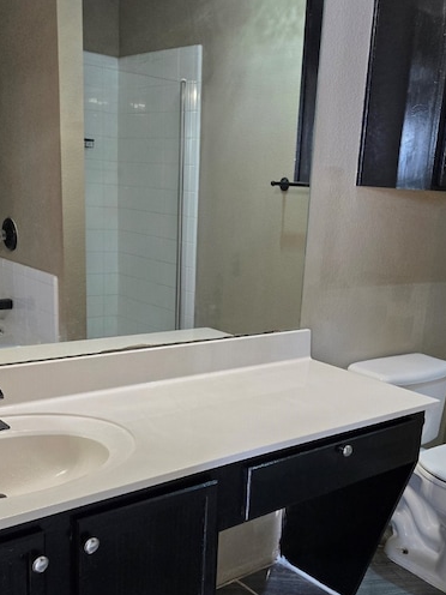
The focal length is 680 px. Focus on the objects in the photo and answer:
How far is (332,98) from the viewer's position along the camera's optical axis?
2.19 metres

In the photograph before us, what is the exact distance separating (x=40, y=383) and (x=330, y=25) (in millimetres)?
1350

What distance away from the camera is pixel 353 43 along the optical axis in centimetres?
220

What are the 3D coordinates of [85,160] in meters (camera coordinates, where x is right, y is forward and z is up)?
(-0.33, 1.74, 0.33)

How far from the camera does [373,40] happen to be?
2.23m

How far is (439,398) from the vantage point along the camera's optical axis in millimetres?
2503

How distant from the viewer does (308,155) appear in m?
2.18

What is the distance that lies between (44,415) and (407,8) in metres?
1.60

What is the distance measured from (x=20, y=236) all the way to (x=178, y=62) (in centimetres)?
63

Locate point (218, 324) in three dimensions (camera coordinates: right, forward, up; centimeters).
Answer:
(-1, 208, -8)

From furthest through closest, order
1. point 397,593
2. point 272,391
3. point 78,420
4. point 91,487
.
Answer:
point 397,593 → point 272,391 → point 78,420 → point 91,487

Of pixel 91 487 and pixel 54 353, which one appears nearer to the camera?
pixel 91 487

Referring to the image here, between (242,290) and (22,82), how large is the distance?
2.78 feet

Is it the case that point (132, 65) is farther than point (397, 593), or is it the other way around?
point (397, 593)

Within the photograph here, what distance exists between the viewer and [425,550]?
94.0 inches

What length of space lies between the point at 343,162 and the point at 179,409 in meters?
1.04

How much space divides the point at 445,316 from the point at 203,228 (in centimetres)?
132

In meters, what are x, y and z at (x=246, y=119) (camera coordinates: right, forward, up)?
(0.07, 2.08, 0.52)

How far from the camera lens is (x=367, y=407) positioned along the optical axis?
1.78 metres

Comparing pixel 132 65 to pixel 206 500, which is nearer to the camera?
pixel 206 500

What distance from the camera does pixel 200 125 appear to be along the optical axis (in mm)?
1973

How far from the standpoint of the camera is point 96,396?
179 cm

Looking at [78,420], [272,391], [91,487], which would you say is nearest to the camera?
[91,487]
